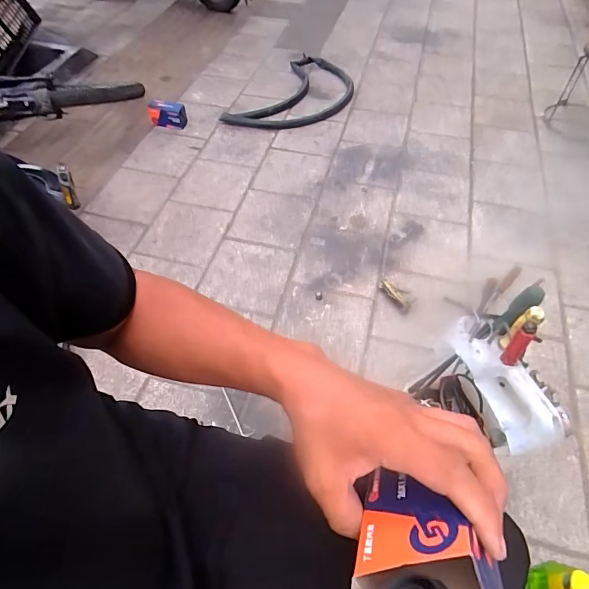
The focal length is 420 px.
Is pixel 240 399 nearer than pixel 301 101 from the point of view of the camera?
Yes

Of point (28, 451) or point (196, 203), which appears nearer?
point (28, 451)

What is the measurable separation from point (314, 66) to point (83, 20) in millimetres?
1281

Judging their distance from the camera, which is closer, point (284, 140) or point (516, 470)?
point (516, 470)

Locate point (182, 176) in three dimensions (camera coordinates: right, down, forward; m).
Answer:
(-0.389, -0.409, 1.450)

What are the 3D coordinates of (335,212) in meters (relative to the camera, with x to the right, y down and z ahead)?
(0.136, -0.275, 1.405)

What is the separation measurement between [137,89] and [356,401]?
1568 millimetres

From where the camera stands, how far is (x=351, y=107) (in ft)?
5.638

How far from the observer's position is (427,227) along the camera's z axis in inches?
51.40

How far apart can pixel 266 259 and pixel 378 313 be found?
0.365 meters

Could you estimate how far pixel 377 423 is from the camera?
295mm

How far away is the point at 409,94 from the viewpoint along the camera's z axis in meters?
1.748

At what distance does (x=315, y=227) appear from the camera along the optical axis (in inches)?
52.74

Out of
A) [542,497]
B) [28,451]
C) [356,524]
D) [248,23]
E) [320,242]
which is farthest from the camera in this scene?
[248,23]

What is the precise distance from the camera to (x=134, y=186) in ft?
4.635

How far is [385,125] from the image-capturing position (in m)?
1.660

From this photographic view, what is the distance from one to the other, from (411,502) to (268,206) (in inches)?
46.73

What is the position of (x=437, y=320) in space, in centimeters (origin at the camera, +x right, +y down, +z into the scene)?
(36.8, 6.8, 107.9)

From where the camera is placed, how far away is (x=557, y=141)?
1.574 metres

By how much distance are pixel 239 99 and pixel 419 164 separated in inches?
31.33

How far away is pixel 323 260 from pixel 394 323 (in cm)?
29.1

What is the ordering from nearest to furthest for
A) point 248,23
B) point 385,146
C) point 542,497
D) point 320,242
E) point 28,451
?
point 28,451 < point 542,497 < point 320,242 < point 385,146 < point 248,23

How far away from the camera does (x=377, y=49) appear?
2.020 meters
